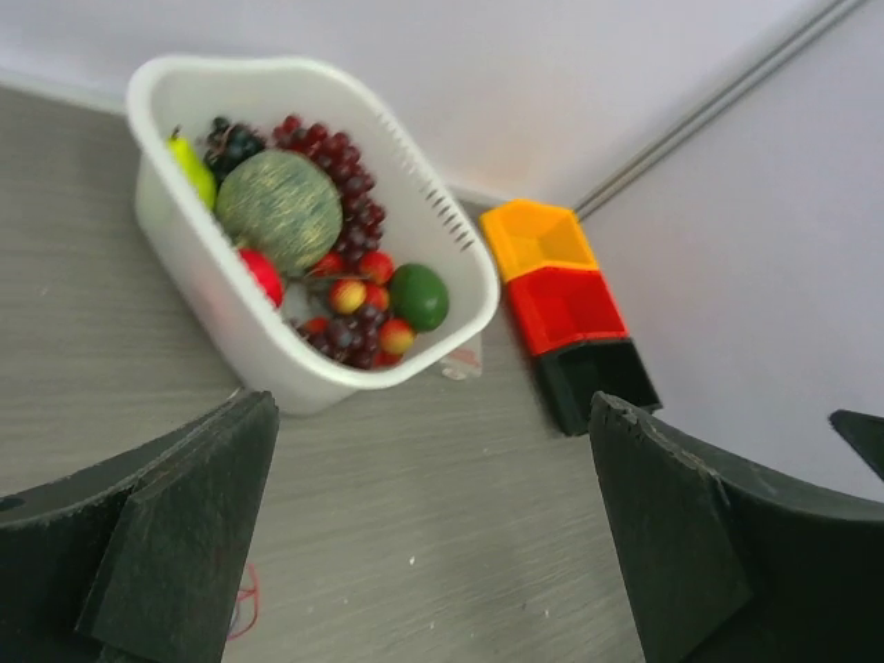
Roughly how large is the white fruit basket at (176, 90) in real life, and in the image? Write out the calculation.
True span: about 34.7 cm
Opposite edges: (194, 57), (406, 378)
Span in pixels = sqrt((406 - 194)^2 + (378 - 57)^2) = 385 px
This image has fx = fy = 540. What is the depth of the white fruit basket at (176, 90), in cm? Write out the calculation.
Depth = focal length * true span / span in pixels = 540 * 34.7 / 385 = 48.7 cm
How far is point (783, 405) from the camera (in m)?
0.80
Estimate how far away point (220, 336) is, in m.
0.49
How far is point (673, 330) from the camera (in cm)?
92.8
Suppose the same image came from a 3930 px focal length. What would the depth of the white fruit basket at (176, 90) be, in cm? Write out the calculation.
Depth = focal length * true span / span in pixels = 3930 * 34.7 / 385 = 354.2 cm
